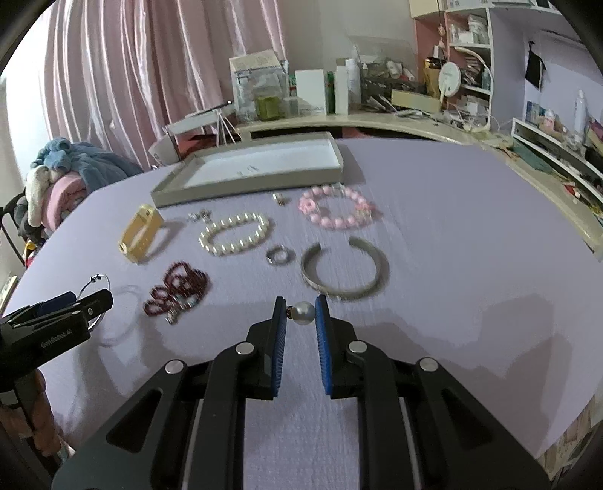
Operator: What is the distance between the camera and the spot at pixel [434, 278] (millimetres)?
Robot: about 173 mm
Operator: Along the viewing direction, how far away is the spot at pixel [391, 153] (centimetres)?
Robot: about 39.0 cm
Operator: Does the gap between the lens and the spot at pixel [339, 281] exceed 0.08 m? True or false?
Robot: true
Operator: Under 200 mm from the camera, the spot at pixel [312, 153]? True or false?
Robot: false
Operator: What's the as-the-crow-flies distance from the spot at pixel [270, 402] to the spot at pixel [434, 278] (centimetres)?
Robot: about 15.9 cm
